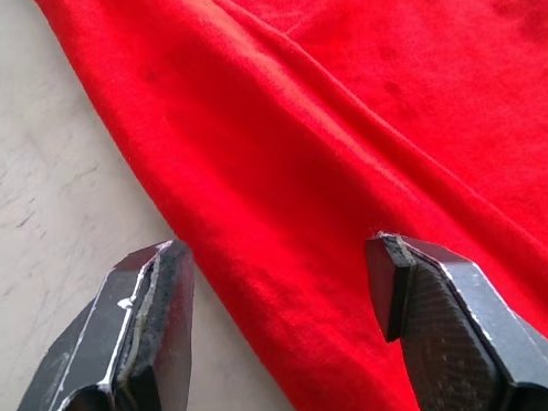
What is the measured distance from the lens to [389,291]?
0.286ft

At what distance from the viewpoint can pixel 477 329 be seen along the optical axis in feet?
0.21

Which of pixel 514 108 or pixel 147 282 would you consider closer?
pixel 147 282

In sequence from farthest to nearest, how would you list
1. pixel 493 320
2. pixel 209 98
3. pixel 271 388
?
1. pixel 209 98
2. pixel 271 388
3. pixel 493 320

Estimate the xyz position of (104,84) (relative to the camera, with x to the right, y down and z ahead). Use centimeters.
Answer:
(-5.7, -4.1, 14.0)

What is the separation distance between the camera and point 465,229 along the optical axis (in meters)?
0.12

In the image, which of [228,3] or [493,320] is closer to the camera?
[493,320]

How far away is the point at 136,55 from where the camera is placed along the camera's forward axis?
0.14 meters

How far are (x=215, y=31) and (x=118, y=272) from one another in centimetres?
9.4

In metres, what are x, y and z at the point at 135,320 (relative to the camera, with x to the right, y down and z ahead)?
(-0.021, 0.018, 0.064)

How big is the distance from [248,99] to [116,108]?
0.143 feet

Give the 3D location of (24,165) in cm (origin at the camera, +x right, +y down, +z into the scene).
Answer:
(-7.9, -1.3, 13.1)

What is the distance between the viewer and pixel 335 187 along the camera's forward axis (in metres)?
0.12

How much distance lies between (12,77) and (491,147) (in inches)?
6.33

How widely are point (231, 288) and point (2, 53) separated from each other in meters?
0.12

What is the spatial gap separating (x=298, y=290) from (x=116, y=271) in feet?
0.16

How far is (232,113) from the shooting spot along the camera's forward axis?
132 millimetres

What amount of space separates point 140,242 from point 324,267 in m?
0.05

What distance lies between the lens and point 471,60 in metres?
0.15

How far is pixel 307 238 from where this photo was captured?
0.12 meters

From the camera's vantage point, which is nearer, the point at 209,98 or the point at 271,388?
the point at 271,388

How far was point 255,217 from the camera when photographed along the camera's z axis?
11.8 cm

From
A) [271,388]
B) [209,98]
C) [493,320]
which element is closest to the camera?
[493,320]
